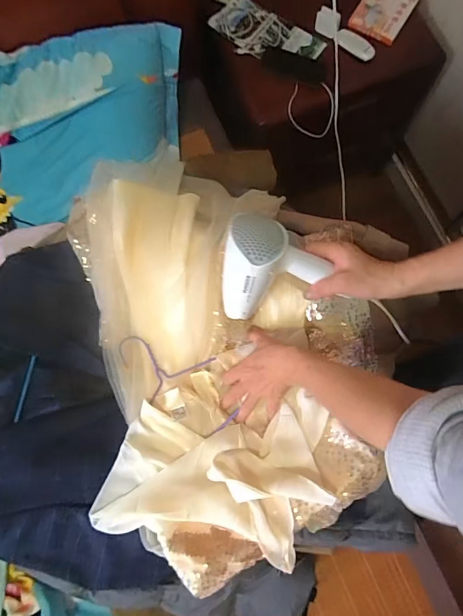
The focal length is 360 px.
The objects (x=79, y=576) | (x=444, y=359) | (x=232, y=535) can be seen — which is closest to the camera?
(x=232, y=535)

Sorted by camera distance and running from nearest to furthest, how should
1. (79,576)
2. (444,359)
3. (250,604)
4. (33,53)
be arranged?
(79,576) < (250,604) < (444,359) < (33,53)

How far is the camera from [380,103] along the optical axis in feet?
3.46

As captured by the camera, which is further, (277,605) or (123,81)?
(123,81)

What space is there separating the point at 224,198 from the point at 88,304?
0.28 meters

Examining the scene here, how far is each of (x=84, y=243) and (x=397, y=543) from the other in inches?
27.81

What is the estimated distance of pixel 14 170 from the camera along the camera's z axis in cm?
79.4

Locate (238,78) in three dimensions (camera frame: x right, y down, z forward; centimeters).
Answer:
(2.1, -55.8, 95.3)

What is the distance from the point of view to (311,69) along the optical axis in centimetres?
97.9

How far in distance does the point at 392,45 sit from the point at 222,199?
76.1 cm

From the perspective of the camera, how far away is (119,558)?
0.51m

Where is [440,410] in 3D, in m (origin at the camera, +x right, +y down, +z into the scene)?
(0.147, 0.073, 0.241)

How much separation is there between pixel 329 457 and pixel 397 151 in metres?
1.19

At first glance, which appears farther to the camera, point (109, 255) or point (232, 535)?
point (109, 255)

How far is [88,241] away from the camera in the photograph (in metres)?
0.59

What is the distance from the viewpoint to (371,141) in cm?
118.8

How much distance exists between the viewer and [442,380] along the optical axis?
697mm

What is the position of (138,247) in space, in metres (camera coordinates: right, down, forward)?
(-0.137, -0.086, 0.552)

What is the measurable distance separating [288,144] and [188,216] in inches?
23.95

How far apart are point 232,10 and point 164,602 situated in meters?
1.35

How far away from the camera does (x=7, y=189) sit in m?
0.81

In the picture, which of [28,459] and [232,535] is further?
[28,459]

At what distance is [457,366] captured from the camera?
69.9 cm
